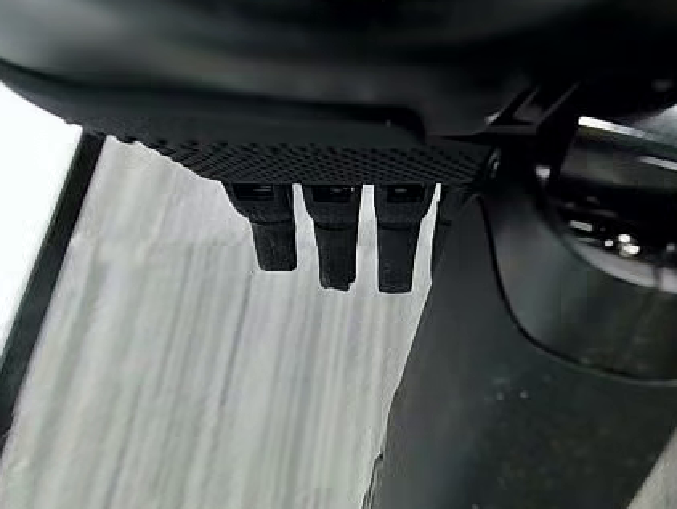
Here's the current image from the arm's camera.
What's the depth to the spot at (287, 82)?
Close to 5.8 cm.

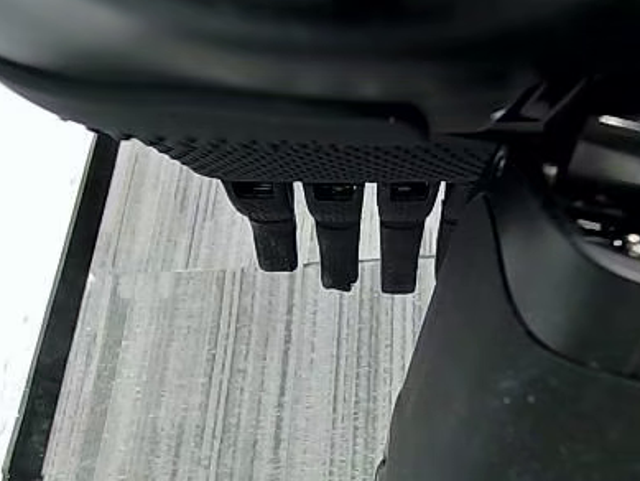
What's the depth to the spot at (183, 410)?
Close to 46.6 cm.

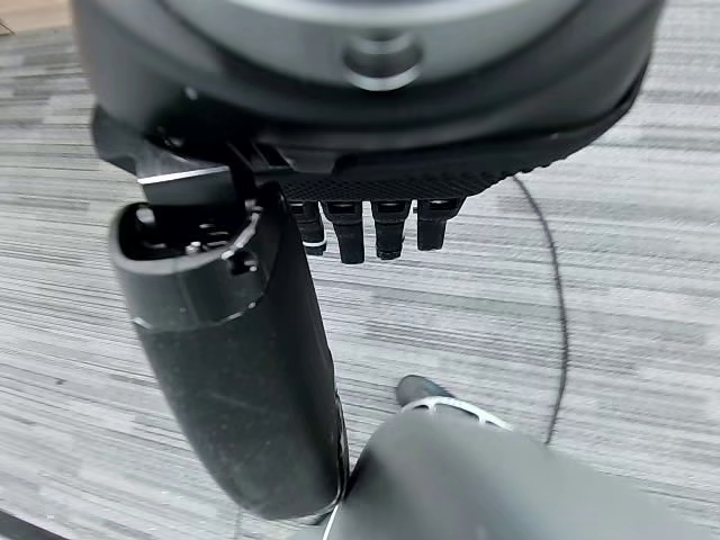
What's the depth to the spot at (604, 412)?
Close to 51.6 cm.

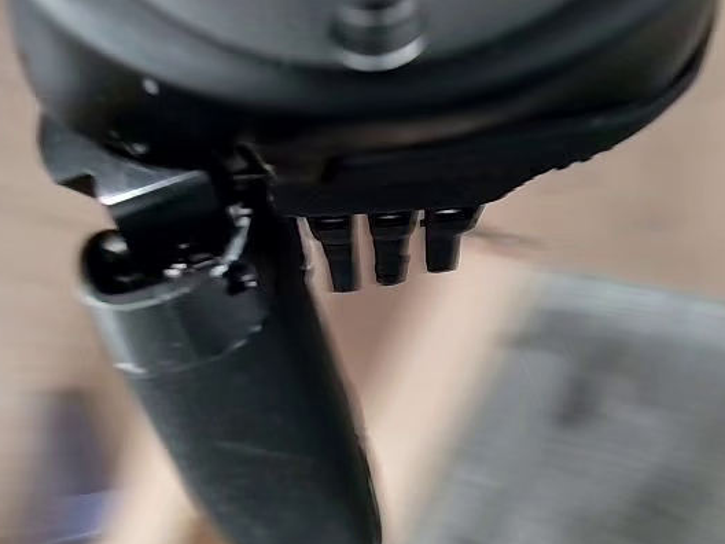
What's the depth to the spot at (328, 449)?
Close to 7.2 cm.

